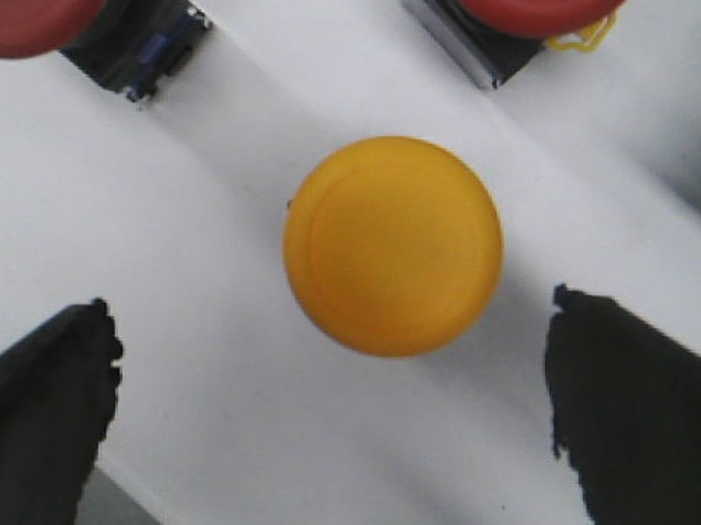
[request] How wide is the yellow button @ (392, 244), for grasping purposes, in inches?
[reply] about 1.5 inches
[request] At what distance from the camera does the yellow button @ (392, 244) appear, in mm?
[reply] about 127 millimeters
